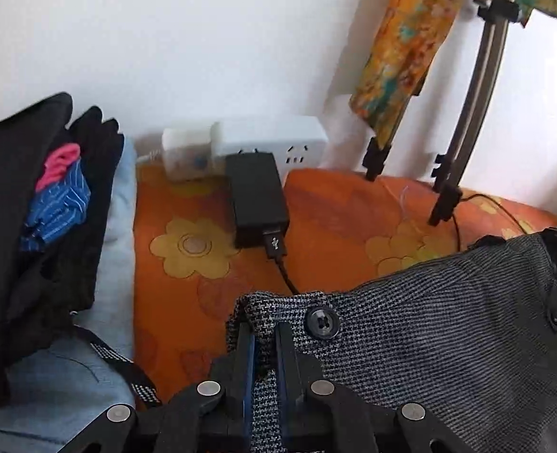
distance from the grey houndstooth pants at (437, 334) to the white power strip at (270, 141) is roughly 179 mm
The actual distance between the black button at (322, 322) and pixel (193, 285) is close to 96 mm.
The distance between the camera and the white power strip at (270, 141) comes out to 221 mm.
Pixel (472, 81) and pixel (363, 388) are 316 mm apart.
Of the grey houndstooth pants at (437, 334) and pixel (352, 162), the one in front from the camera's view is the grey houndstooth pants at (437, 334).
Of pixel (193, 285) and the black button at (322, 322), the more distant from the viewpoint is pixel (193, 285).
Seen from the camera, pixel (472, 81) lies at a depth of 238 mm.
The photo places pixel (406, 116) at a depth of 296 mm.
